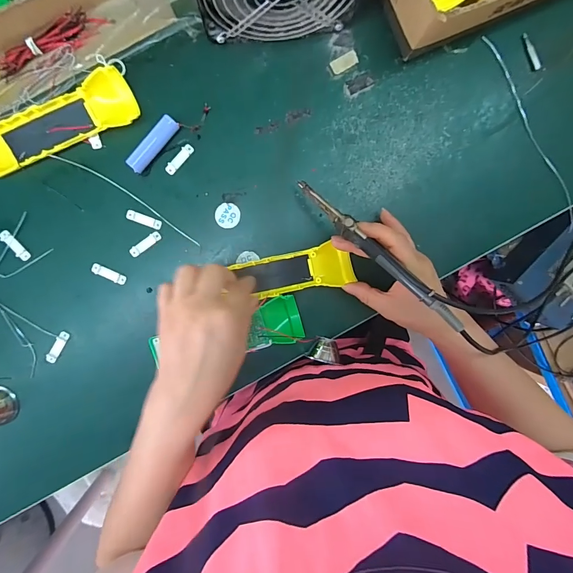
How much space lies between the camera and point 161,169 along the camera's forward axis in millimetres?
384

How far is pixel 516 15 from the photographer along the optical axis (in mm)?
384

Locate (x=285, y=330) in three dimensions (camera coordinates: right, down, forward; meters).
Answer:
(-0.001, 0.049, 0.400)

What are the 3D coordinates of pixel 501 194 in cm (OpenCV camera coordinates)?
(25.1, -10.7, 41.3)

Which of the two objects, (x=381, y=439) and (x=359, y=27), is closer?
(x=381, y=439)

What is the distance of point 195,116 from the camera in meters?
0.381

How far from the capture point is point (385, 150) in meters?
0.397

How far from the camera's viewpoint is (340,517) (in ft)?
0.733

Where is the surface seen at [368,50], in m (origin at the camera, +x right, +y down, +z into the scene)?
(0.089, -0.257, 0.385)

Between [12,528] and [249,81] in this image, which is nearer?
[249,81]

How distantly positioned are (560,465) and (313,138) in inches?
14.33

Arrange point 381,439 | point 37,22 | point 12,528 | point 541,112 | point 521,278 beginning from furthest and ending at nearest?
1. point 12,528
2. point 521,278
3. point 541,112
4. point 37,22
5. point 381,439

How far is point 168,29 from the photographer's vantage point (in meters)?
0.375

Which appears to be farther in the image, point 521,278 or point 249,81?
point 521,278

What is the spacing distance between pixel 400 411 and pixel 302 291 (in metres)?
0.174

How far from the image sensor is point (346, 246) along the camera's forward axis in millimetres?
350

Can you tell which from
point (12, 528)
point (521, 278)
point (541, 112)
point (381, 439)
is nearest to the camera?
point (381, 439)

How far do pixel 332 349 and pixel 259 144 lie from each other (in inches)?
9.42

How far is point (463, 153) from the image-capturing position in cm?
40.4

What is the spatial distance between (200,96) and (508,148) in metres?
0.352

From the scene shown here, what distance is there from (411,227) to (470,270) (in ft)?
1.785

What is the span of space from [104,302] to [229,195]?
0.602 ft

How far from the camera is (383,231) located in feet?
1.068
